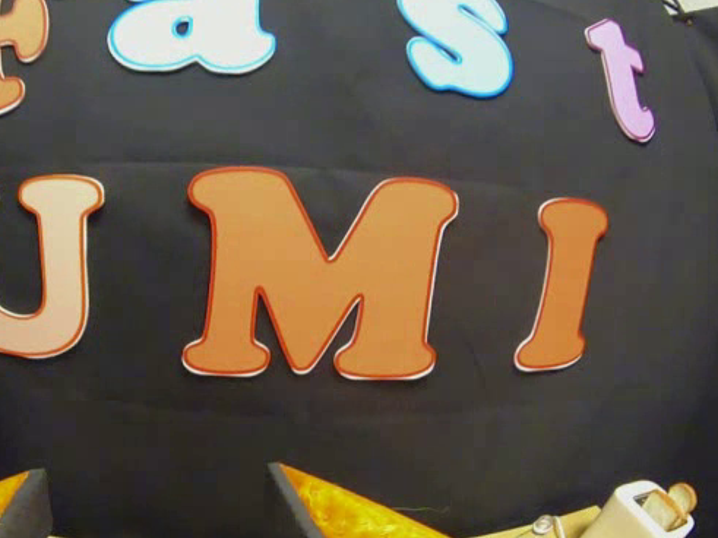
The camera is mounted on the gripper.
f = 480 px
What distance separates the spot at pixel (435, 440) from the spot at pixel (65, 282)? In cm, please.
64.1
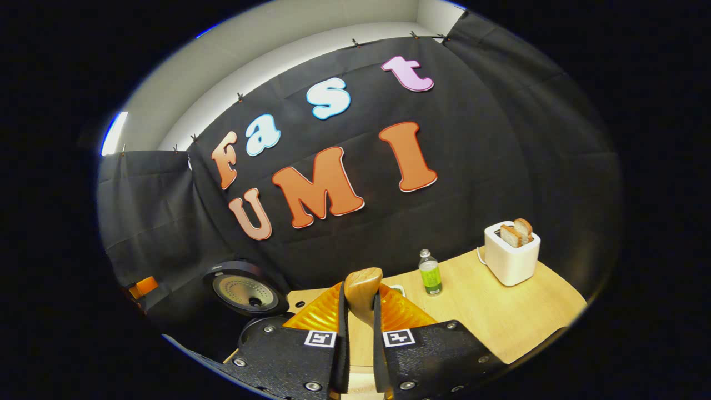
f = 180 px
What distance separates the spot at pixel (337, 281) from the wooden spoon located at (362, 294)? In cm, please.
85.5
